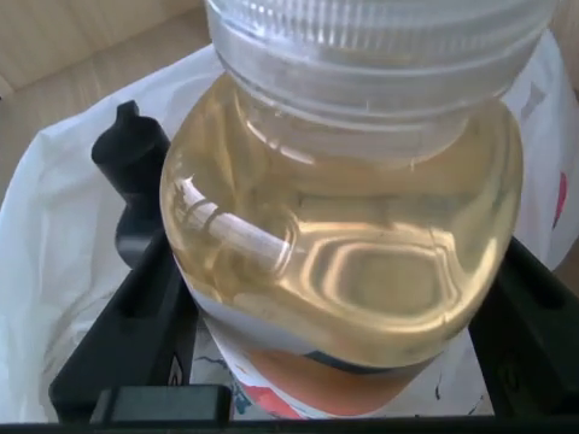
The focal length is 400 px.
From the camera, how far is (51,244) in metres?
0.241

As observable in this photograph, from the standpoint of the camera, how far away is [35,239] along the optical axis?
0.768 feet

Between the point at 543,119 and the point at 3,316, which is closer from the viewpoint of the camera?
the point at 543,119

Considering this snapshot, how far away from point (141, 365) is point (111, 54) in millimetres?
570

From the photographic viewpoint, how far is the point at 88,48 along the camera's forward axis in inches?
20.63

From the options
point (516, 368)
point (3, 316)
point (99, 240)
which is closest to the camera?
point (516, 368)

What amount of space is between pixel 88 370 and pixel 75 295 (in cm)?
20.4

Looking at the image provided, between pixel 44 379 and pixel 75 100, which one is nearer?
pixel 44 379

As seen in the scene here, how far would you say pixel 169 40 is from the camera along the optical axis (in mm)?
543

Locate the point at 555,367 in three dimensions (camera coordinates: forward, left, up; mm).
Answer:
(67, -45, -26)

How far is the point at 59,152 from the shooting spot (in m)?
0.244

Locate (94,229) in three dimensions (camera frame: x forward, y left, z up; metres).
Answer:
(0.262, 0.129, -0.008)

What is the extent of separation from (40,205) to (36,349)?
8.4 centimetres

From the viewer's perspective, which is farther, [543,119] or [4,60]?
[4,60]

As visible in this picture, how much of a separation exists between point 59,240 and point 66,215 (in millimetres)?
17

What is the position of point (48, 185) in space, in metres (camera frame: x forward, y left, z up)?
(0.240, 0.147, 0.020)

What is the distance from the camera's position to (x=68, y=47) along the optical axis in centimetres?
51.3

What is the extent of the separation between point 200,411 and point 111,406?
0.015 metres

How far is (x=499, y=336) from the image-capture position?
0.084 metres

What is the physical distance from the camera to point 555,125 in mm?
159

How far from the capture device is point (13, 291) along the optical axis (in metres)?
0.223

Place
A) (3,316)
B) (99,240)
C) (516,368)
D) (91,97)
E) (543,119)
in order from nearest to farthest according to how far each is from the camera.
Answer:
(516,368)
(543,119)
(3,316)
(99,240)
(91,97)

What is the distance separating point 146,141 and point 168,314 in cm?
10.4
